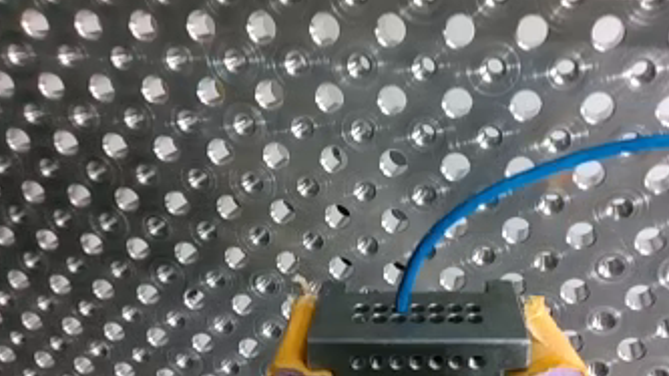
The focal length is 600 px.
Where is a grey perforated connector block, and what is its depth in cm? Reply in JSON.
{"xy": [459, 340], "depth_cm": 11.1}
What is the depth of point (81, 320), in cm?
25.2
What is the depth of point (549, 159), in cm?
18.2
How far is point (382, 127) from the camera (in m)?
0.19
